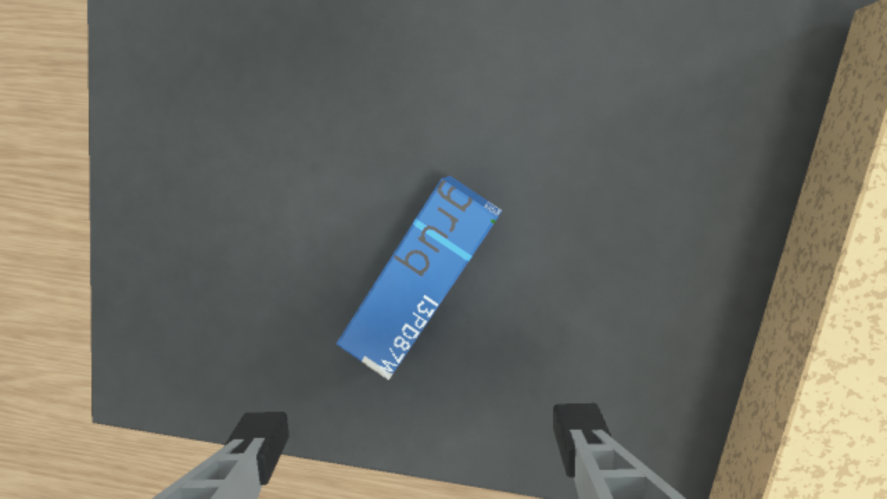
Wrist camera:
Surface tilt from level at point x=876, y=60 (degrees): 90
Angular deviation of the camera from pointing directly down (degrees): 13
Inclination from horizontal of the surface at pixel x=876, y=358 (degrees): 0
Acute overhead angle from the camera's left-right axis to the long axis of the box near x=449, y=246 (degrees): 57
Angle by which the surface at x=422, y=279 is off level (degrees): 0
